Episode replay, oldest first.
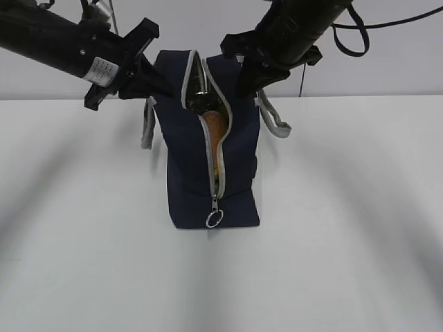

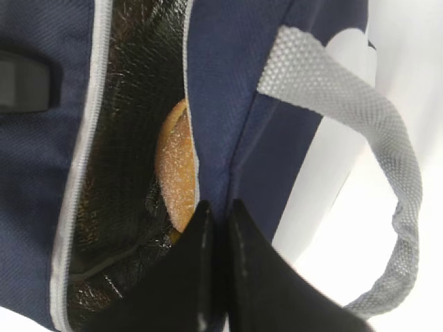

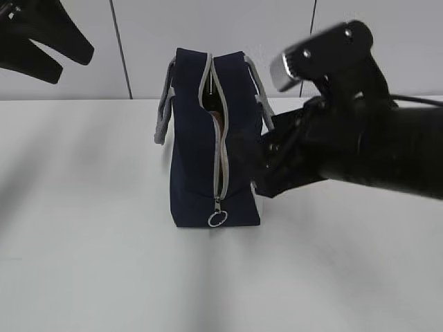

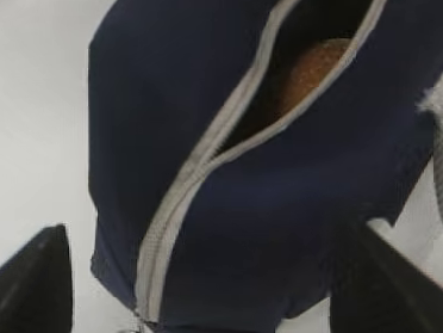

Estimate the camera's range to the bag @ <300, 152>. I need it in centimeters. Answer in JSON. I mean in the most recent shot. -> {"answer_cm": 17.7}
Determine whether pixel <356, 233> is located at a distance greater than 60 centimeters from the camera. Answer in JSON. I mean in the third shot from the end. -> {"answer": false}
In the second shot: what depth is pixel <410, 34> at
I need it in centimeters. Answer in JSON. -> {"answer_cm": 27.4}
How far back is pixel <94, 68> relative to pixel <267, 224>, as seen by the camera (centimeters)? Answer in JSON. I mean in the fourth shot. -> {"answer_cm": 2.8}
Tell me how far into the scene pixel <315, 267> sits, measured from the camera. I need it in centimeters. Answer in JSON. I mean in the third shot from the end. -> {"answer_cm": 28.7}
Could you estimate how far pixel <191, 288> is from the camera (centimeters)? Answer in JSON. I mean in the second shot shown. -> {"answer_cm": 6.9}
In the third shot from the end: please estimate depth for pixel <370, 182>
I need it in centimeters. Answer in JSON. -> {"answer_cm": 27.7}
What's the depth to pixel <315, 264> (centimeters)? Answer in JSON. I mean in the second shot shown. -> {"answer_cm": 28.7}
